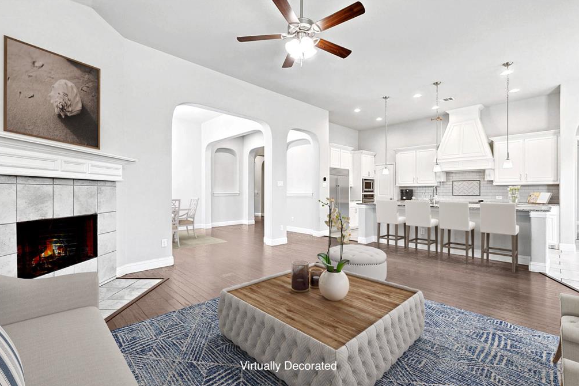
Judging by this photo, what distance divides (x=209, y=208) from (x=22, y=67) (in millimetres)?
5966

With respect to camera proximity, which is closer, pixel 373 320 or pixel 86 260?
pixel 373 320

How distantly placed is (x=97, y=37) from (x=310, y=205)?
5341 mm

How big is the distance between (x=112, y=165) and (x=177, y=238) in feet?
8.40

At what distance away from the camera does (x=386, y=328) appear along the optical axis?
1629mm

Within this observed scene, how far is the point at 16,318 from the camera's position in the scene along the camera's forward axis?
1471 mm

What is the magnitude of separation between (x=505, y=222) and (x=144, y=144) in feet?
17.8

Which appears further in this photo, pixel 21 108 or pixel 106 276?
pixel 106 276

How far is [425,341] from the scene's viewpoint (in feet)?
6.79

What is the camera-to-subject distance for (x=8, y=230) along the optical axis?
2292 mm

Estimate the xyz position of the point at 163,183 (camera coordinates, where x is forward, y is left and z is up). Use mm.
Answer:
(4079, 1917, 146)

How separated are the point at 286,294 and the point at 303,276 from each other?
0.19m

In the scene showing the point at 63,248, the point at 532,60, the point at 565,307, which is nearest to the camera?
the point at 565,307

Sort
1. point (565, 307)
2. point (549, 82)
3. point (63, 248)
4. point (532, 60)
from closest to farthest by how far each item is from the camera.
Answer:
point (565, 307)
point (63, 248)
point (532, 60)
point (549, 82)

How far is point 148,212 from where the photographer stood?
12.9 ft

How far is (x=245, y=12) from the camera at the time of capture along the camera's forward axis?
3.15 m

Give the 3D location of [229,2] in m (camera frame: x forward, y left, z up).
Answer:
(2.97, 0.67, 2.12)

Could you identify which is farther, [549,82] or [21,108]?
[549,82]

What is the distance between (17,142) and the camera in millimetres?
2222

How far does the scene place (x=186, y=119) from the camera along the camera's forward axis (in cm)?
788

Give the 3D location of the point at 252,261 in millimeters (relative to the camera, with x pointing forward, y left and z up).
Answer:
(4405, 617, -1121)

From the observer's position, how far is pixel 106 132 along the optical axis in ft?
11.0

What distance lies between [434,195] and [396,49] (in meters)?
3.30
